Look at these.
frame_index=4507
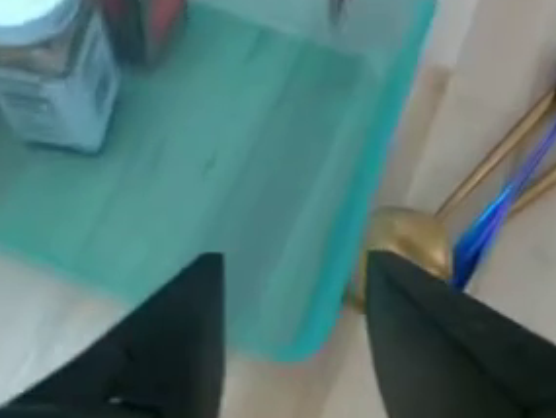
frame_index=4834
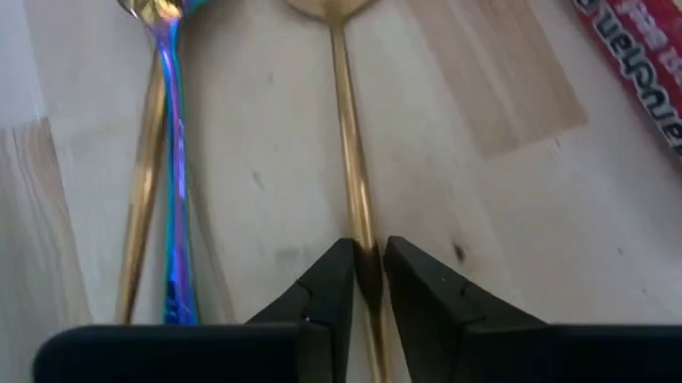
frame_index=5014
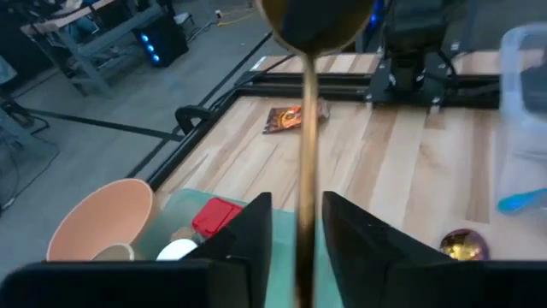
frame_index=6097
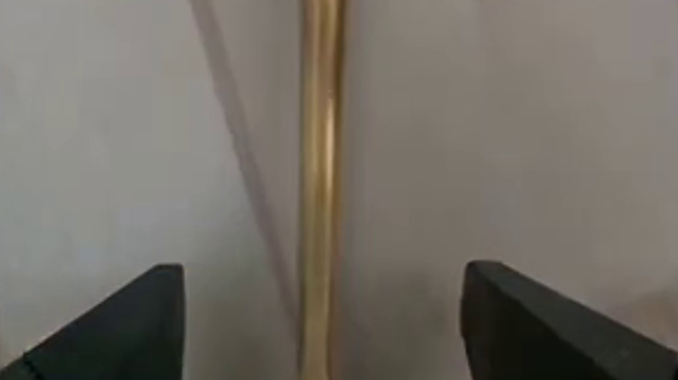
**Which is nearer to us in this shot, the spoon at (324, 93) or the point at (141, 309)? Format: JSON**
{"answer": "point at (141, 309)"}

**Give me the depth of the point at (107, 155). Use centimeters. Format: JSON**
{"answer_cm": 11.8}

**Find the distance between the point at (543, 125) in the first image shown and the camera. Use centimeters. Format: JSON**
{"answer_cm": 34.0}

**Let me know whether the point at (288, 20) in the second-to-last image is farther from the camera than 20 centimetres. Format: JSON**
{"answer": false}

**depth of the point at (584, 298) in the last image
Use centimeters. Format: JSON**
{"answer_cm": 12.2}

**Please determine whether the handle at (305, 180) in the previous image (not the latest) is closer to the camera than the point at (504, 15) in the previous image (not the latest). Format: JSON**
{"answer": true}

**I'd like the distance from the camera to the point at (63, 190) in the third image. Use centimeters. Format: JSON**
{"answer_cm": 215.7}

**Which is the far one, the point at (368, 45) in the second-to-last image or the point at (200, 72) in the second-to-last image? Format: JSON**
{"answer": "point at (200, 72) in the second-to-last image"}

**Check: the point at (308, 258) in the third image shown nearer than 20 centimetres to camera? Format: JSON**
{"answer": true}

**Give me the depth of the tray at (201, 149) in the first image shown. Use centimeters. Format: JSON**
{"answer_cm": 31.7}

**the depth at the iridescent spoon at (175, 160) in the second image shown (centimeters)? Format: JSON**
{"answer_cm": 9.4}

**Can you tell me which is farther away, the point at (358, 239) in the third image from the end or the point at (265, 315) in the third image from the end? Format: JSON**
{"answer": "point at (358, 239) in the third image from the end"}

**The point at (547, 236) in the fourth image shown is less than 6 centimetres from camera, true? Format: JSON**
{"answer": false}

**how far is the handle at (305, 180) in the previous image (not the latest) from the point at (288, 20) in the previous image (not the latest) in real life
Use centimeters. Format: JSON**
{"answer_cm": 6.3}

